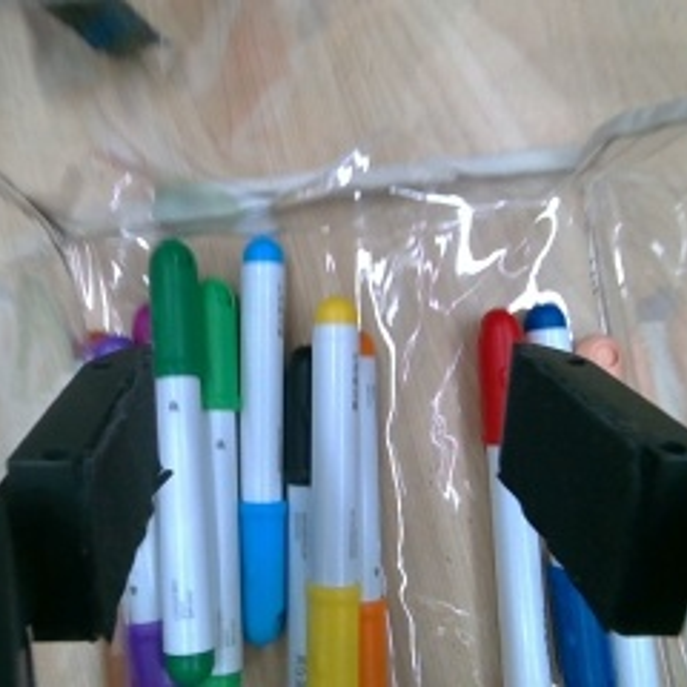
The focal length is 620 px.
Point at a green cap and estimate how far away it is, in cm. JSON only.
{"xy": [221, 307], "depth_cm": 20.6}
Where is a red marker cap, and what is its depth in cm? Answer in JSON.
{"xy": [499, 324], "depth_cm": 21.3}
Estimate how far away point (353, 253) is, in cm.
22.9
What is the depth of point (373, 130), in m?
0.236
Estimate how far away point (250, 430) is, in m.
0.204
